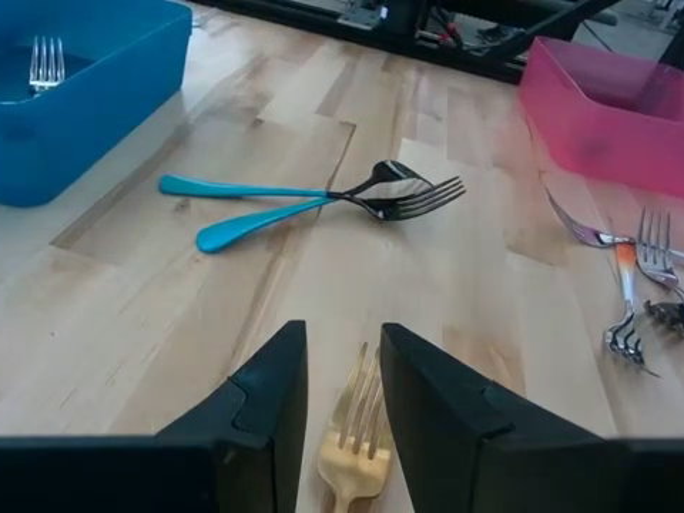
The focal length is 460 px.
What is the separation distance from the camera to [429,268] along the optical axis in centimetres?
29.9

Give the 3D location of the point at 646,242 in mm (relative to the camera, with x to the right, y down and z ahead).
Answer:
(244, -11, 390)

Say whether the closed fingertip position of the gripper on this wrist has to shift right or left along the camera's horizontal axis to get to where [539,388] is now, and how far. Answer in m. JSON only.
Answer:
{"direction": "right", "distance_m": 0.099}

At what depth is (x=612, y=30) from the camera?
26.36 inches

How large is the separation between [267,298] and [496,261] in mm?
164

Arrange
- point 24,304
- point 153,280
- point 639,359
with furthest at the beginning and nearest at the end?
point 639,359 → point 153,280 → point 24,304

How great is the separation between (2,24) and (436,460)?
0.524 metres

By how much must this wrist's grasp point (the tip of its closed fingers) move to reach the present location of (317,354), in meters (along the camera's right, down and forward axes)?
(-0.013, 0.028, 0.115)

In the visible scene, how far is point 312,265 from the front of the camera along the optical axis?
0.276m

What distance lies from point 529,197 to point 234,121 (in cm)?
26.3

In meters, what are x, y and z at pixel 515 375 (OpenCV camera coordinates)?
(0.089, 0.062, 0.245)

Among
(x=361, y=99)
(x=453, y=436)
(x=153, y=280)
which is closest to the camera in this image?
(x=453, y=436)

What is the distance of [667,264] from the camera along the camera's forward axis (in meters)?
0.369

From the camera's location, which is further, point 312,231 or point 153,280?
point 312,231

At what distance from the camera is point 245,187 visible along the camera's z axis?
312 mm

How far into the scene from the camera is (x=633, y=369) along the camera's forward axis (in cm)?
26.9

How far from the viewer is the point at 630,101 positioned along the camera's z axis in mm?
649

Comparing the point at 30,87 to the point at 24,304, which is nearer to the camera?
the point at 24,304

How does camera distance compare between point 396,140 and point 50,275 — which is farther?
point 396,140

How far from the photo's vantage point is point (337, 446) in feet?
0.611

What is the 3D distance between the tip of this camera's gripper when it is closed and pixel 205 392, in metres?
0.111

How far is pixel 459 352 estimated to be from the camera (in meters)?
0.248

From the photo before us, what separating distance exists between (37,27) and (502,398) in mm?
531

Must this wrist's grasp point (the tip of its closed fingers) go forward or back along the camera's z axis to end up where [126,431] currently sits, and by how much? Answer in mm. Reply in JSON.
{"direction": "forward", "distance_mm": 64}

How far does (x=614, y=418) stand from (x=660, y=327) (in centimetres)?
10.0

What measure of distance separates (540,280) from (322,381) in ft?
0.586

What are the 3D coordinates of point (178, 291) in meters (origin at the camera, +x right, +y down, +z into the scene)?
(-0.086, 0.018, 0.235)
